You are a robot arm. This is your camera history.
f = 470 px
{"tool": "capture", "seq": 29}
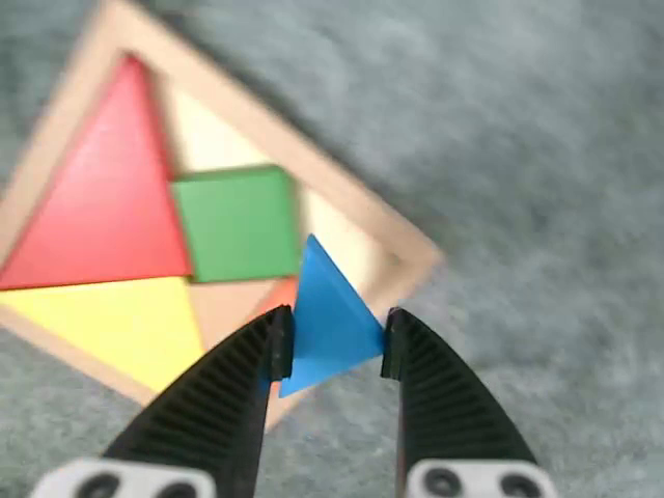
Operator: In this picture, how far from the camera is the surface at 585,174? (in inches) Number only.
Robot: 6.1
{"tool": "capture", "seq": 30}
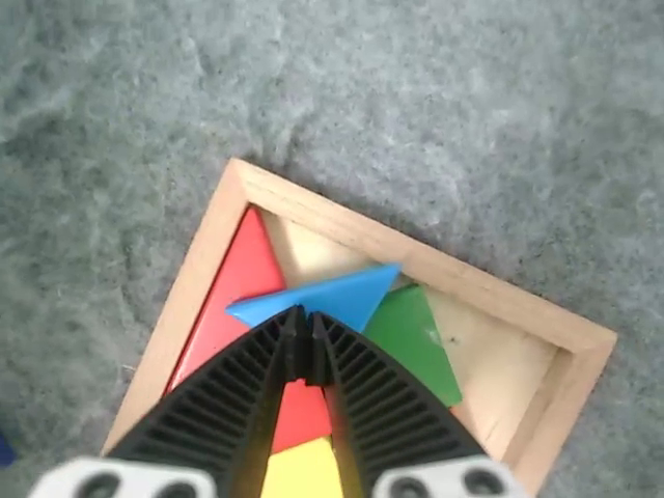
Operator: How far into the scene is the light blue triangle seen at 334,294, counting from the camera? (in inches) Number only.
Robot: 4.9
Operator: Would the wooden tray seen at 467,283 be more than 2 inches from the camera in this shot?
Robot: Yes
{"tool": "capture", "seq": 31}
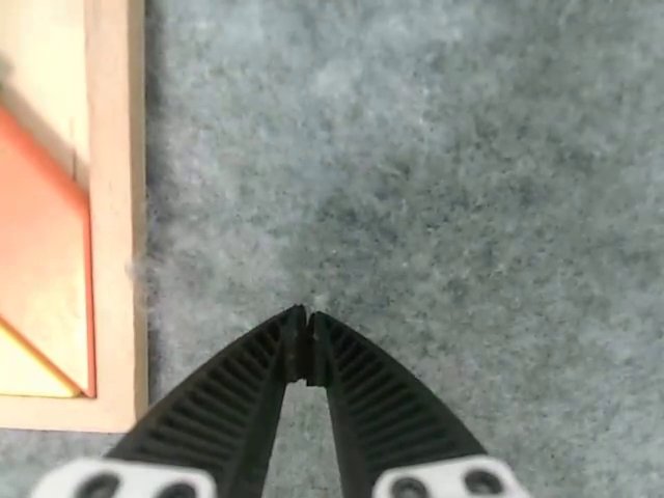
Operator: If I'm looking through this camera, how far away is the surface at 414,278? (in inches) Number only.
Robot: 5.0
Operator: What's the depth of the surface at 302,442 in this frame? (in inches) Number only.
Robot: 5.3
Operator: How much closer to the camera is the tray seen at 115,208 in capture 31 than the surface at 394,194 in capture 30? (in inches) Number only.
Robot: 1.1
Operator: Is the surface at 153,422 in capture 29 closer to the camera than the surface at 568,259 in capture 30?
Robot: Yes
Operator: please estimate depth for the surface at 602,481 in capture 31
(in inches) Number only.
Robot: 5.6
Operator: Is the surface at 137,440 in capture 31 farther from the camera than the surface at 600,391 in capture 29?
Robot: No
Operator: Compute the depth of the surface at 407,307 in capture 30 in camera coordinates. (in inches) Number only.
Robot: 5.3
